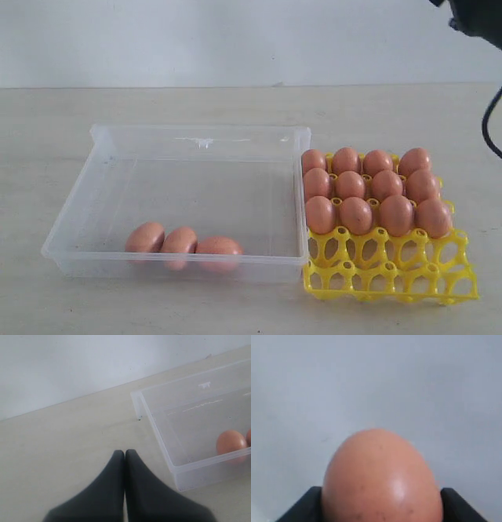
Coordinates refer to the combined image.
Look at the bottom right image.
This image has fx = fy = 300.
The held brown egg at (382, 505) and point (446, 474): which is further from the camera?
point (446, 474)
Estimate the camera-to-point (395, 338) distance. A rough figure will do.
0.38 meters
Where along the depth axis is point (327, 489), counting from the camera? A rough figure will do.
0.11 meters
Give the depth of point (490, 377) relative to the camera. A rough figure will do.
0.38 meters
